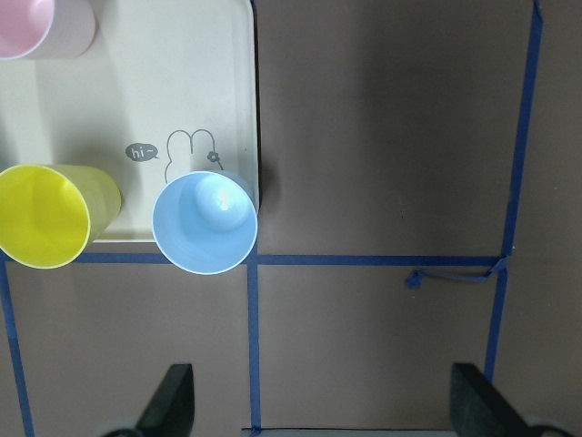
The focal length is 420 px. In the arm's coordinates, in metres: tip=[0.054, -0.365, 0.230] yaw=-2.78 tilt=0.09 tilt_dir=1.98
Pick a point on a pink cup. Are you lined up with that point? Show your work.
Pink cup: at (49, 36)
Where the gripper would land: (307, 229)
Error right in the image ≈ -0.170 m
Error up in the image ≈ 0.154 m
Image right, in the arm's axes = (cos(yaw), sin(yaw)) = (cos(-2.78), sin(-2.78)) = (-0.935, -0.354)
Image up, in the arm's axes = (-sin(yaw), cos(yaw)) = (0.354, -0.935)
Move = error right * image right + error up * image up = -0.170 * (-0.935, -0.354) + 0.154 * (0.354, -0.935) = (0.213, -0.084) m
New position = tip + move = (0.054, -0.365) + (0.213, -0.084) = (0.267, -0.449) m
Length of the move = sqrt(0.213^2 + (-0.084)^2) = 0.229 m
Lined up (within 0.02 m)? 0.229 >= 0.02, so no
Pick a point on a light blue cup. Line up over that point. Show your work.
Light blue cup: at (205, 223)
Where the gripper would land: (307, 229)
Error right in the image ≈ -0.092 m
Error up in the image ≈ 0.010 m
Image right, in the arm's axes = (cos(yaw), sin(yaw)) = (cos(-2.78), sin(-2.78)) = (-0.935, -0.354)
Image up, in the arm's axes = (-sin(yaw), cos(yaw)) = (0.354, -0.935)
Move = error right * image right + error up * image up = -0.092 * (-0.935, -0.354) + 0.010 * (0.354, -0.935) = (0.090, 0.023) m
New position = tip + move = (0.054, -0.365) + (0.090, 0.023) = (0.144, -0.342) m
Length of the move = sqrt(0.090^2 + 0.023^2) = 0.093 m
Lined up to begin with (within 0.02 m)? 0.093 >= 0.02, so no
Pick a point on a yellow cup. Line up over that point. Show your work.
Yellow cup: at (57, 208)
Where the gripper would land: (307, 229)
Error right in the image ≈ -0.214 m
Error up in the image ≈ 0.030 m
Image right, in the arm's axes = (cos(yaw), sin(yaw)) = (cos(-2.78), sin(-2.78)) = (-0.935, -0.354)
Image up, in the arm's axes = (-sin(yaw), cos(yaw)) = (0.354, -0.935)
Move = error right * image right + error up * image up = -0.214 * (-0.935, -0.354) + 0.030 * (0.354, -0.935) = (0.211, 0.048) m
New position = tip + move = (0.054, -0.365) + (0.211, 0.048) = (0.265, -0.317) m
Length of the move = sqrt(0.211^2 + 0.048^2) = 0.216 m
Lined up to begin with (within 0.02 m)? 0.216 >= 0.02, so no
